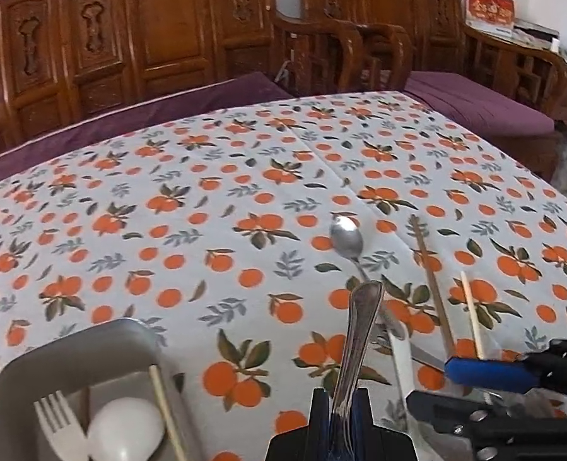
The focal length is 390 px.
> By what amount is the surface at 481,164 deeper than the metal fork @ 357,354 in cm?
36.7
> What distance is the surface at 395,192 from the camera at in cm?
42.7
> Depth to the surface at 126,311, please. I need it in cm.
30.1
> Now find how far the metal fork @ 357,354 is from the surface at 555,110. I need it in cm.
140.6
